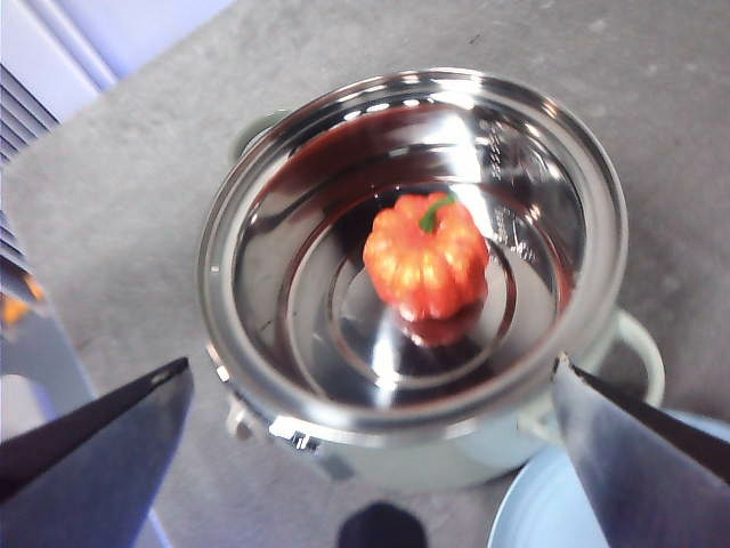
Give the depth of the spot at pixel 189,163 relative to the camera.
21.9 inches
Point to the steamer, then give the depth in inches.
593,228, 10.3 inches
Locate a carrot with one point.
I don't see any carrot in this image.
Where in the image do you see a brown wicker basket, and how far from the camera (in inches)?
I don't see any brown wicker basket in this image.
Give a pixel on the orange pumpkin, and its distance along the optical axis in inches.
424,257, 12.1 inches
